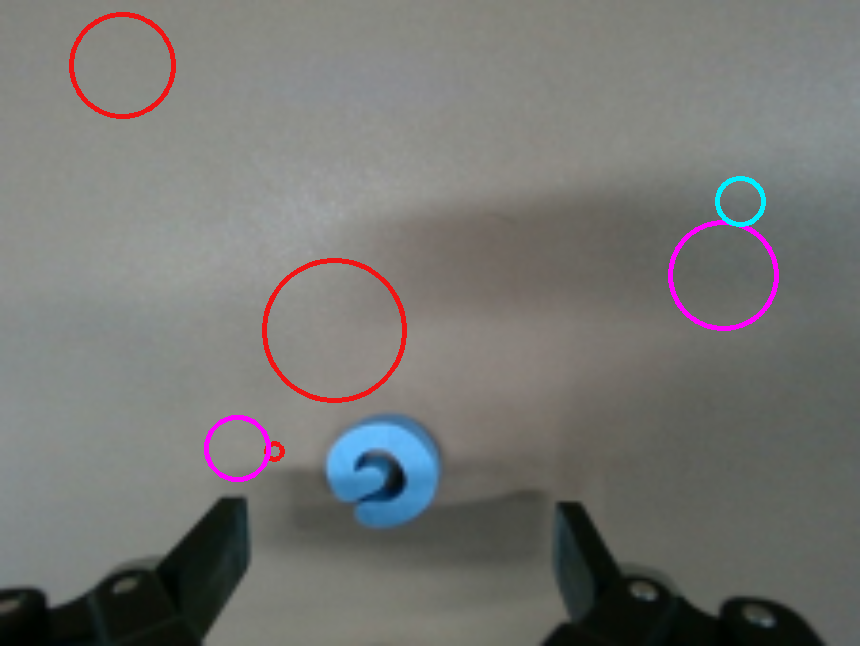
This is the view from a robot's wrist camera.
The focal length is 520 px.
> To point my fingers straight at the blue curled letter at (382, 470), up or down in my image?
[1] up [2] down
1
